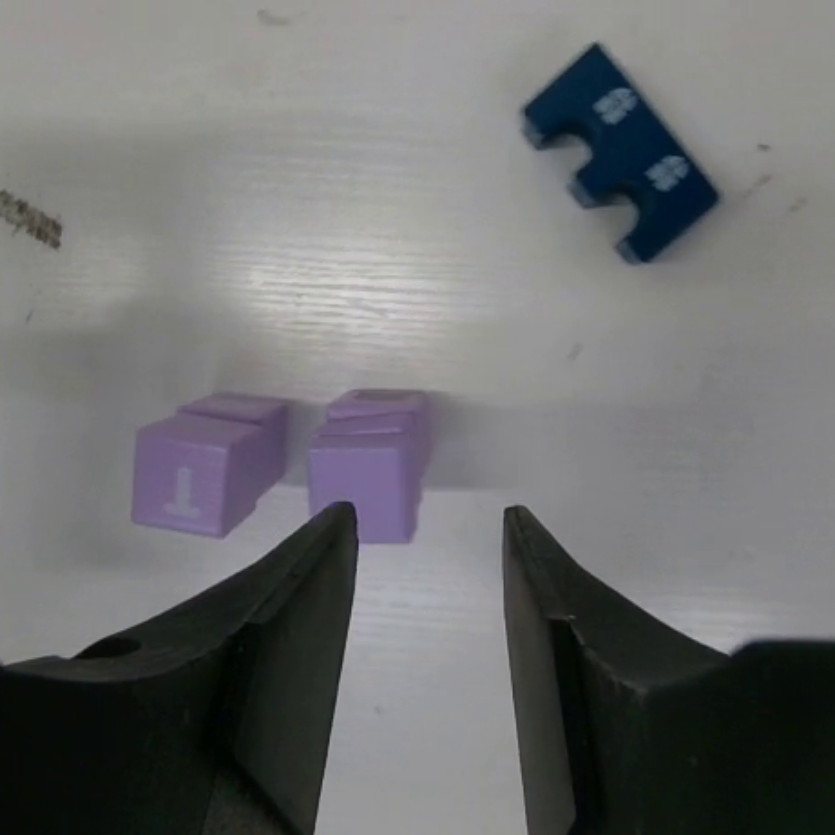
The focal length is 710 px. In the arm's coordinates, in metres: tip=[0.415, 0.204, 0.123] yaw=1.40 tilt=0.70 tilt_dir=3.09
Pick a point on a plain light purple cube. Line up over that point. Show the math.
Plain light purple cube: pixel (368, 470)
Where the gripper would land: (472, 427)
Gap right in the picture ≈ -0.024 m
Gap up in the picture ≈ -0.002 m
Picture right, in the arm's axes = (cos(yaw), sin(yaw)) = (cos(1.40), sin(1.40)) = (0.170, 0.985)
Picture up, in the arm's axes = (-sin(yaw), cos(yaw)) = (-0.985, 0.170)
Move = gap right · picture right + gap up · picture up = -0.024 · (0.170, 0.985) + (-0.002) · (-0.985, 0.170) = (-0.002, -0.024) m
Goal = tip + move = (0.415, 0.204) + (-0.002, -0.024) = (0.413, 0.180) m
Distance to move = √((-0.002)² + (-0.024)²) = 0.024 m
Lined up to begin with (within 0.02 m)? 0.024 ≥ 0.02, so no
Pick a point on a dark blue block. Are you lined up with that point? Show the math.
Dark blue block: pixel (593, 104)
Where the gripper would land: (472, 427)
Gap right in the picture ≈ 0.038 m
Gap up in the picture ≈ 0.102 m
Picture right, in the arm's axes = (cos(yaw), sin(yaw)) = (cos(1.40), sin(1.40)) = (0.170, 0.985)
Picture up, in the arm's axes = (-sin(yaw), cos(yaw)) = (-0.985, 0.170)
Move = gap right · picture right + gap up · picture up = 0.038 · (0.170, 0.985) + 0.102 · (-0.985, 0.170) = (-0.094, 0.055) m
Goal = tip + move = (0.415, 0.204) + (-0.094, 0.055) = (0.321, 0.259) m
Distance to move = √((-0.094)² + 0.055²) = 0.109 m
Lined up (within 0.02 m)? 0.109 ≥ 0.02, so no
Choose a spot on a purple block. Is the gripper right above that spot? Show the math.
Purple block: pixel (194, 475)
Where the gripper would land: (472, 427)
Gap right in the picture ≈ -0.075 m
Gap up in the picture ≈ -0.005 m
Picture right, in the arm's axes = (cos(yaw), sin(yaw)) = (cos(1.40), sin(1.40)) = (0.170, 0.985)
Picture up, in the arm's axes = (-sin(yaw), cos(yaw)) = (-0.985, 0.170)
Move = gap right · picture right + gap up · picture up = -0.075 · (0.170, 0.985) + (-0.005) · (-0.985, 0.170) = (-0.008, -0.075) m
Goal = tip + move = (0.415, 0.204) + (-0.008, -0.075) = (0.407, 0.129) m
Distance to move = √((-0.008)² + (-0.075)²) = 0.075 m
Lined up (within 0.02 m)? 0.075 ≥ 0.02, so no
